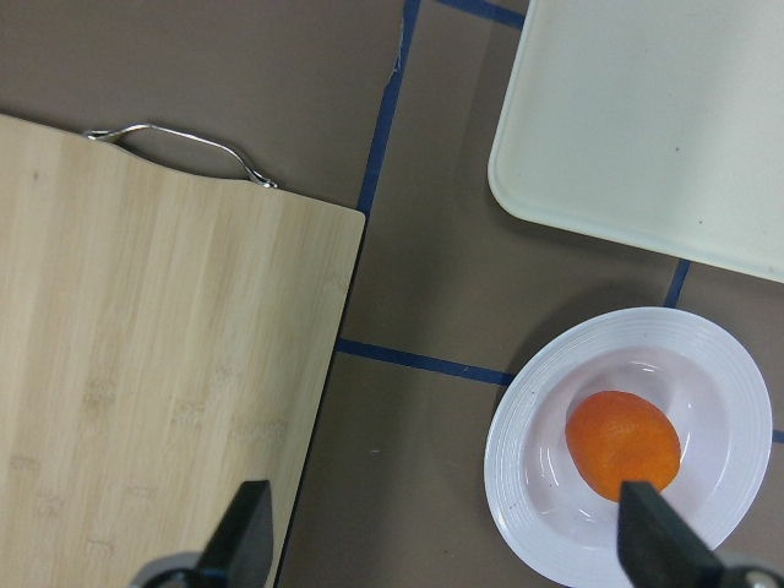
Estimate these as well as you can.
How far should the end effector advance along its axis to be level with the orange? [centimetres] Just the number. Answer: 21.4
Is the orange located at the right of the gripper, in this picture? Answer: yes
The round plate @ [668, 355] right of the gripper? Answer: yes
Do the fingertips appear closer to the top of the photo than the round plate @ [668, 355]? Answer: no
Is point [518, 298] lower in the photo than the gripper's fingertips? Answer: no
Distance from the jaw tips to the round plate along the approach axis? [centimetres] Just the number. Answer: 26.1
